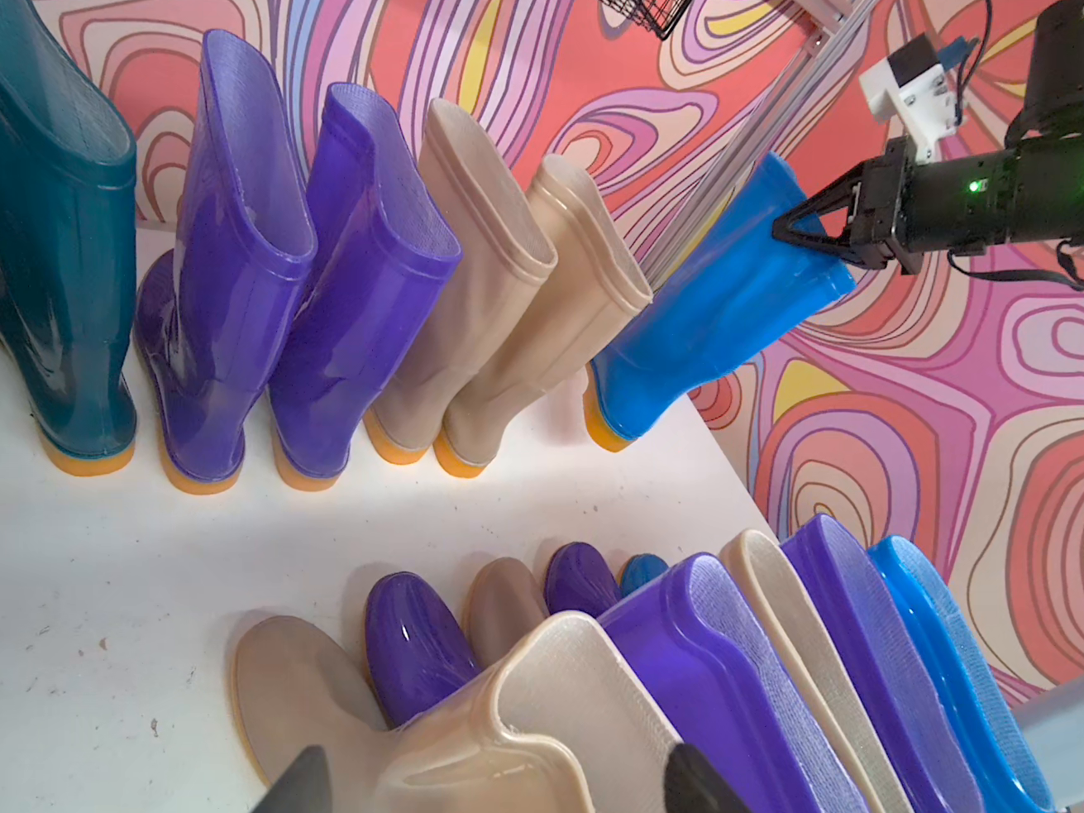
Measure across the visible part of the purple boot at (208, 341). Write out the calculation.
Real size ≈ 28.2 cm
Edge pixels: (172, 482), (276, 82)
Size in pixels = sqrt((276 - 172)^2 + (482 - 82)^2) = 413 px
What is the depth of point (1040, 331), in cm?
60.3
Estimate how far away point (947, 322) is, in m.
0.67
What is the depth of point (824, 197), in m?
0.44
